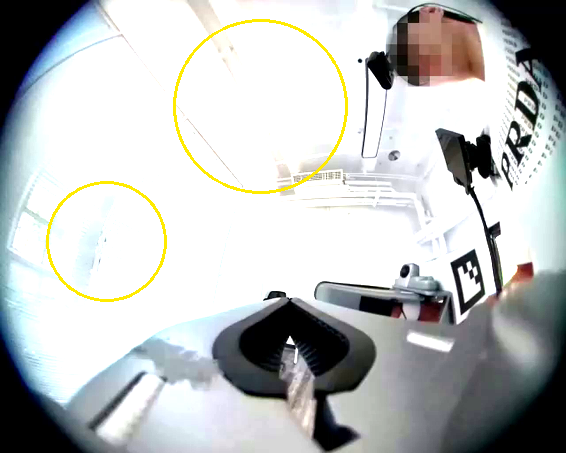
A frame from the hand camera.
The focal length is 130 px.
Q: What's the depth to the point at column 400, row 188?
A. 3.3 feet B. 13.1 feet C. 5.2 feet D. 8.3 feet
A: D.
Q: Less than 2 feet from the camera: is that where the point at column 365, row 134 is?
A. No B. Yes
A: A.
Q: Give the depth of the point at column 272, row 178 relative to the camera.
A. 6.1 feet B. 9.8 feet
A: B.
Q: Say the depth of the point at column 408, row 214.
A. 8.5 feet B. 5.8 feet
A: A.
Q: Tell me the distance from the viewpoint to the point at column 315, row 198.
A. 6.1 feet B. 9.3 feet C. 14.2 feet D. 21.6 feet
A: B.
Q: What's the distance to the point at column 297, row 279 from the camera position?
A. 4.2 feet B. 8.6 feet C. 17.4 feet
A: B.
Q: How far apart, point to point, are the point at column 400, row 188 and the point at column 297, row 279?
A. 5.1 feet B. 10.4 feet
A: B.
